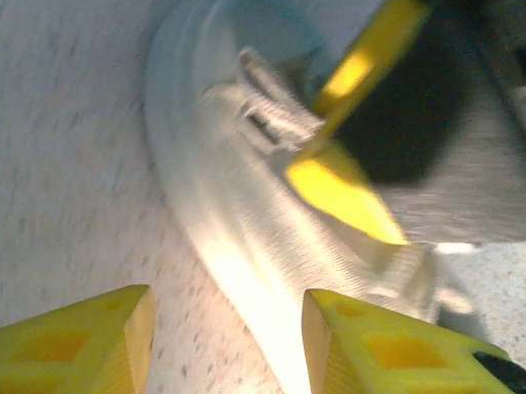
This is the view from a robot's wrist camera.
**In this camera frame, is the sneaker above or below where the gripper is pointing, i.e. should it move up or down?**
Up.

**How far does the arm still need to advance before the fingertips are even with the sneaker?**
9.5 centimeters.

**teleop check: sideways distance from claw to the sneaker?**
Right 0.4 centimeters.

